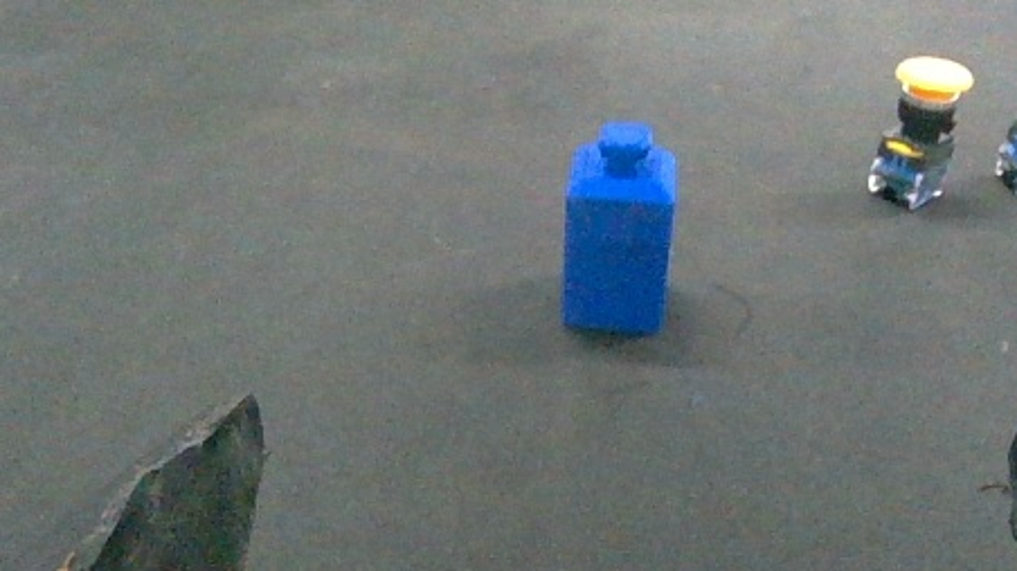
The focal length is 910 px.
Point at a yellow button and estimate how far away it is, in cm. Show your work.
Location: (932, 79)
Edge pixels: (895, 72), (971, 85)
Size in pixels = sqrt((971 - 895)^2 + (85 - 72)^2) = 77 px
True size: about 3.8 cm
Distance from the camera = focal length * true size / size in pixels = 910 * 3.8 / 77 = 44.9 cm
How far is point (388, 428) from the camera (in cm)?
36.0
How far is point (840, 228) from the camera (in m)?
0.496
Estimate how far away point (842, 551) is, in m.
0.316
